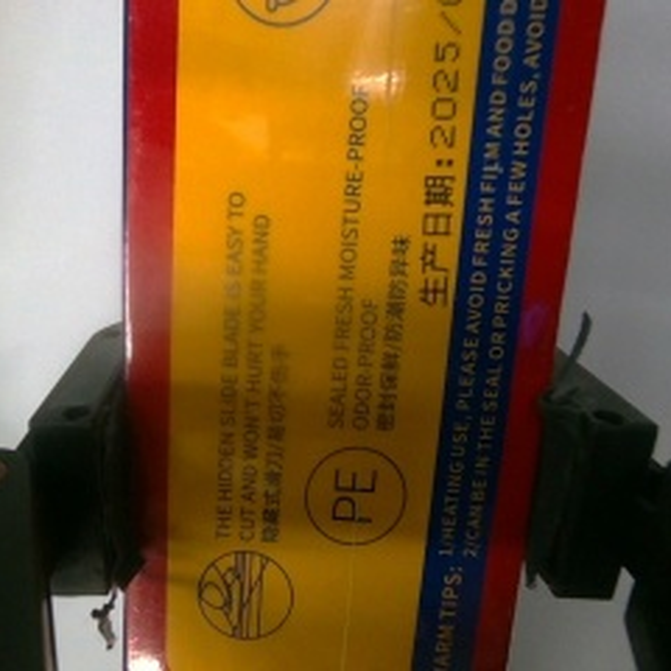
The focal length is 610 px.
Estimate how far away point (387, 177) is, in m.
0.072
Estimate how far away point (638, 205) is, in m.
0.173
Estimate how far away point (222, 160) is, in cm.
7.3
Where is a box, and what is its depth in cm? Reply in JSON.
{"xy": [356, 132], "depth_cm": 7.1}
